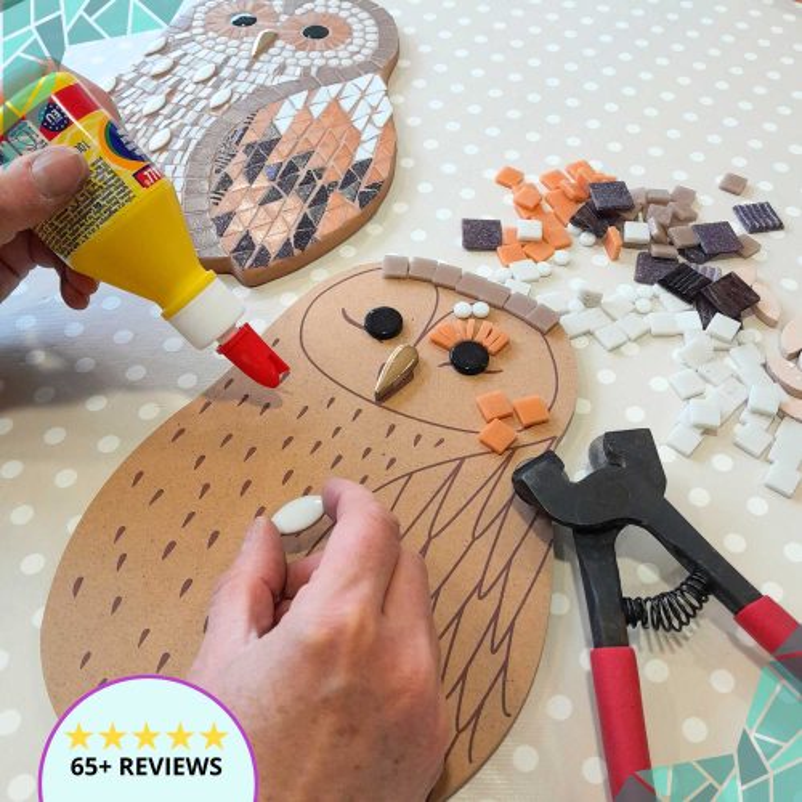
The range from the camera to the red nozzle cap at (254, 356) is 411 mm.
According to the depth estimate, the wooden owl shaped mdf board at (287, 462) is 410 mm from the camera.
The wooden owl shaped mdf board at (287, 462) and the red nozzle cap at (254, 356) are 39 mm apart.
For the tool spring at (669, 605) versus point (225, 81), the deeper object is point (225, 81).
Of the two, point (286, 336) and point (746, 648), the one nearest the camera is point (746, 648).
